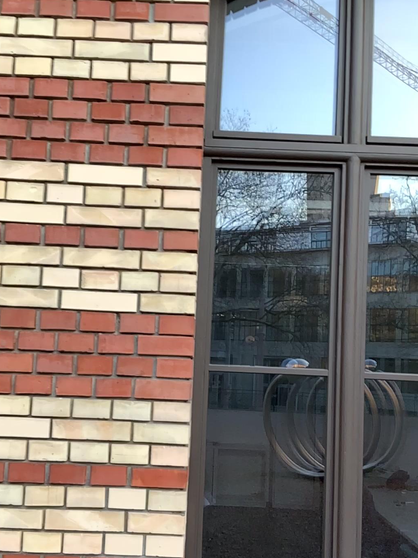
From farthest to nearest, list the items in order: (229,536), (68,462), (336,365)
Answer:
(229,536), (336,365), (68,462)

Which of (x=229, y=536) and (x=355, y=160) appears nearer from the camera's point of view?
(x=355, y=160)

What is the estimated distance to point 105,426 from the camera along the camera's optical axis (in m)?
2.05

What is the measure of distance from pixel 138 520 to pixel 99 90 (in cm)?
142

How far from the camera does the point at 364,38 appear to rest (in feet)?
8.31

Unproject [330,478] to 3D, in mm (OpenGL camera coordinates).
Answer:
(439, -717, -2316)

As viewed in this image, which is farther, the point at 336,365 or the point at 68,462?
the point at 336,365

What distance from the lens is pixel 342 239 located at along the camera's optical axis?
2386 millimetres

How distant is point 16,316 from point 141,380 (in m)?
0.46

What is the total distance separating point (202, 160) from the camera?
2.39 m

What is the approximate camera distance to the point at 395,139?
2467mm

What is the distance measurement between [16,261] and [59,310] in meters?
0.21

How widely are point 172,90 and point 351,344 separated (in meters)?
1.08

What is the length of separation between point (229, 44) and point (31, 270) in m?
1.82

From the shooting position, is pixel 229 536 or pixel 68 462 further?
pixel 229 536

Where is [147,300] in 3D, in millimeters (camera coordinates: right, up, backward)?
(-199, -72, -2102)

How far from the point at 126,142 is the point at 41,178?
0.31m

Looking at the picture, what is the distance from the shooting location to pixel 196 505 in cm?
240

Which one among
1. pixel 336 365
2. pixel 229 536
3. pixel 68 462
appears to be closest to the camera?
pixel 68 462

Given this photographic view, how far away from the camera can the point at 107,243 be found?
2.13 m

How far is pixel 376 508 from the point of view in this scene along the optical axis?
13.2 ft

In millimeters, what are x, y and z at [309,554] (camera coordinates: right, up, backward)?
(433, -1185, -2754)

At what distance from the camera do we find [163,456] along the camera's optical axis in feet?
6.73
